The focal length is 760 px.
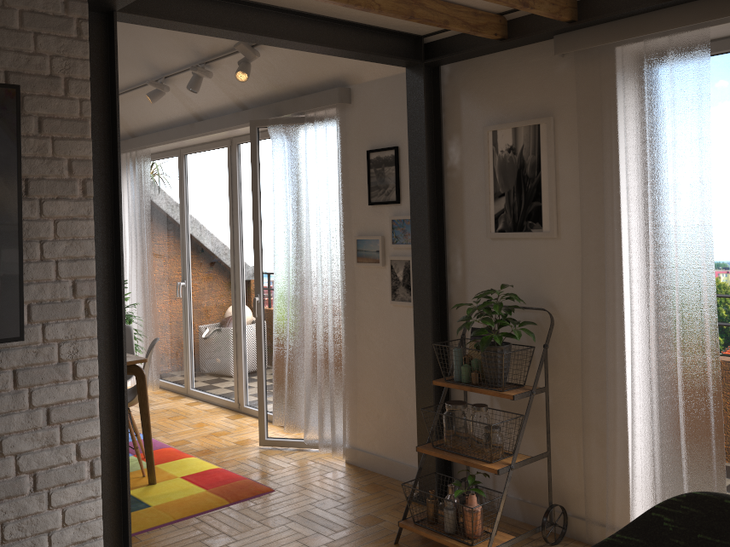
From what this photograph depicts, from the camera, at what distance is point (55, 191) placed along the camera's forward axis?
8.54ft

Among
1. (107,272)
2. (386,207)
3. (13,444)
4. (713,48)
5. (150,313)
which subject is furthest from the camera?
(150,313)

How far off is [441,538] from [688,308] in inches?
57.6

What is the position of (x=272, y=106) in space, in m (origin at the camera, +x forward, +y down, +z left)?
(5.12, -1.15, 0.64)

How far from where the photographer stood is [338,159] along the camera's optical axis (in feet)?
15.4

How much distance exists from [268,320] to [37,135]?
2.80m

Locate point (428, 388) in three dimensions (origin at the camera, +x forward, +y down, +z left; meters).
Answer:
(4.07, 0.61, -0.34)

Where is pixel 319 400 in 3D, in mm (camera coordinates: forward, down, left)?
(4925, 810, 294)

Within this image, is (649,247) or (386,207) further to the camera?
(386,207)

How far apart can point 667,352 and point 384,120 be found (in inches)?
82.7

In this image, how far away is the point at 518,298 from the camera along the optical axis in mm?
3553

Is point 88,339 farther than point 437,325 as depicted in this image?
No

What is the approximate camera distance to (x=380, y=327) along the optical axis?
15.0ft

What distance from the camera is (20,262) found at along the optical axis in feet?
8.09

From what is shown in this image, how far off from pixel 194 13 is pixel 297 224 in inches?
81.5

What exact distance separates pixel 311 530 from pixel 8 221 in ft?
7.21

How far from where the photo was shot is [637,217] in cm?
323

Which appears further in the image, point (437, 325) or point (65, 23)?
point (437, 325)

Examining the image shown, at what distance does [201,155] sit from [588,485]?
14.4ft

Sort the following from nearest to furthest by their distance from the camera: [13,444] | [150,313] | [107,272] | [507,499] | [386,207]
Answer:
1. [13,444]
2. [107,272]
3. [507,499]
4. [386,207]
5. [150,313]

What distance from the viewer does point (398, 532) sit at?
3656mm

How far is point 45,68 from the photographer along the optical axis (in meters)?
2.56

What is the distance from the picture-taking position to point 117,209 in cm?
288
